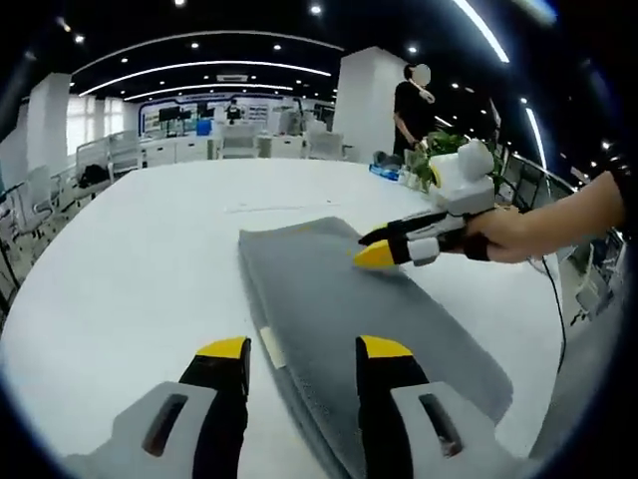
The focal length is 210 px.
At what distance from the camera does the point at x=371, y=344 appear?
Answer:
Approx. 3.8 inches
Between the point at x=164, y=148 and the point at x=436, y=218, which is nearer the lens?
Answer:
The point at x=436, y=218
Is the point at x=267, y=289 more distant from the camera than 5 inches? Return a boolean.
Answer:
True
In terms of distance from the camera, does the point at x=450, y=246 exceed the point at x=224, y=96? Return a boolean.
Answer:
False
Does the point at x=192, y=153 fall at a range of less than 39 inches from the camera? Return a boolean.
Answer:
False
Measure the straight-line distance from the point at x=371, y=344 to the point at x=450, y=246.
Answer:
Approx. 7.0 inches
